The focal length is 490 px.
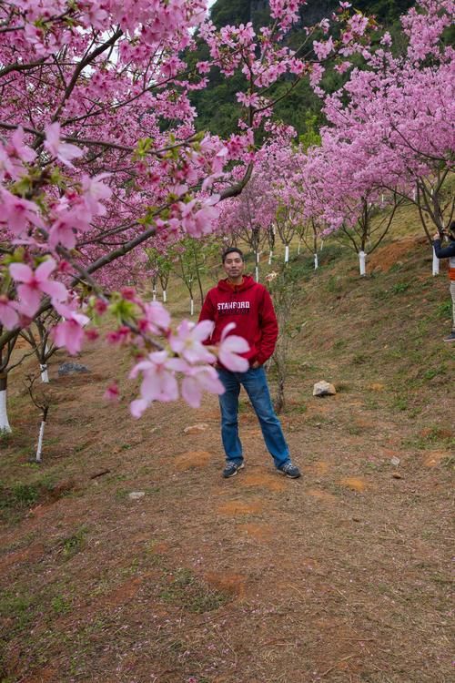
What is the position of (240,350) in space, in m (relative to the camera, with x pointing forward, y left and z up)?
(1.04, -0.03, -0.02)

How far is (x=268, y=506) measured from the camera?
3.90m

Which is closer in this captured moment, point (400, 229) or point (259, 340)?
point (259, 340)

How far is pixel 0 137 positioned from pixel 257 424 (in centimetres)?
531

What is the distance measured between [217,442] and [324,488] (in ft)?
5.92

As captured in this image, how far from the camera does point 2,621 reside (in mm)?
3162

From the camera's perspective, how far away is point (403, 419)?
21.2 ft

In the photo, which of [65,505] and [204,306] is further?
[65,505]

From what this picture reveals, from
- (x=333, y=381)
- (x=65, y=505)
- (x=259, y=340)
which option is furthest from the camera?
(x=333, y=381)

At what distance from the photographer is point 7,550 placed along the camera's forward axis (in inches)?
171

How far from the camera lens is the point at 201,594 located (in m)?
2.93

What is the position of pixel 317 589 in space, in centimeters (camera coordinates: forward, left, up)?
(288, -52, -145)

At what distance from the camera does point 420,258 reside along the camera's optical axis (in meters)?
13.3

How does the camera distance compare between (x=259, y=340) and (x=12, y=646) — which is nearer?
(x=12, y=646)

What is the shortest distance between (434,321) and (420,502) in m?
5.73

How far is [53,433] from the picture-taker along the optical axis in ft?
28.9

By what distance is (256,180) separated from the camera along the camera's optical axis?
21859mm

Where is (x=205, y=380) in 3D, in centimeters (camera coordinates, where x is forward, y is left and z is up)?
(103, 5, -8)

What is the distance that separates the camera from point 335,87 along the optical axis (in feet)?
132

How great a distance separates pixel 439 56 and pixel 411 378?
8.39m

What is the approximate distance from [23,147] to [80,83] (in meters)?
3.76

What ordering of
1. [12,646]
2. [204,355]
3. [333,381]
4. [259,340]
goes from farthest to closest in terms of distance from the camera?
1. [333,381]
2. [259,340]
3. [12,646]
4. [204,355]

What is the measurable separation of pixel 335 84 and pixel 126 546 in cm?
4381
